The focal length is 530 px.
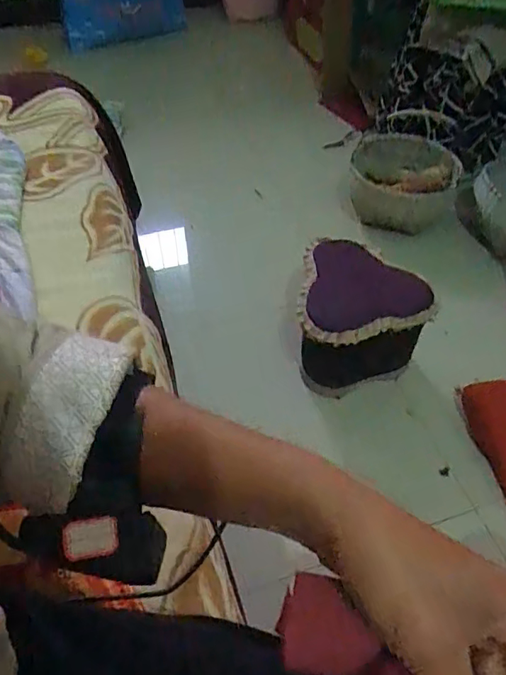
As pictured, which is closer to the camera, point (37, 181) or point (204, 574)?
point (204, 574)

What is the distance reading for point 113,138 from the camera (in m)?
1.169

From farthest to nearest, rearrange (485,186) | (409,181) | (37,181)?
(409,181) > (485,186) > (37,181)

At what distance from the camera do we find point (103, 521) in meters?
0.268

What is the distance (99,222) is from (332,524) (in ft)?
2.317

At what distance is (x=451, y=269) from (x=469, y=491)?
0.656 m

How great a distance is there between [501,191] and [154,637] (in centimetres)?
129.6

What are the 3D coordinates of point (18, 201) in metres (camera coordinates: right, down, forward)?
(-0.365, -0.212, 0.823)

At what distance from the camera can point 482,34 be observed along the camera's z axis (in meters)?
1.245

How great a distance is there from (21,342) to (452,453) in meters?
0.940

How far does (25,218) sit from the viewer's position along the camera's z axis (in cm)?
81.6

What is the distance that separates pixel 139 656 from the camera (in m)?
0.378

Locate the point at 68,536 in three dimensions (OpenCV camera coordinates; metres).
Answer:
(-0.092, 0.099, 0.264)

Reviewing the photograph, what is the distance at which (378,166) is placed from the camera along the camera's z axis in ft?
4.865

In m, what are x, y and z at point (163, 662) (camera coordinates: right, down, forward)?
(-0.065, 0.234, 0.381)

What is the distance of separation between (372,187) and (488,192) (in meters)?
0.286

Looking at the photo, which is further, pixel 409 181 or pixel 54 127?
pixel 409 181

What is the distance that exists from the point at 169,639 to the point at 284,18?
201.2 cm

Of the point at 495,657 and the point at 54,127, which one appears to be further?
the point at 54,127

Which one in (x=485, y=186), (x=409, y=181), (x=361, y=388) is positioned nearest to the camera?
(x=361, y=388)

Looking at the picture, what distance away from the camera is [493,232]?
134.5 centimetres

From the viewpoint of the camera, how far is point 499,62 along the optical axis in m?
1.310

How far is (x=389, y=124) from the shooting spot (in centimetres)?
139.7
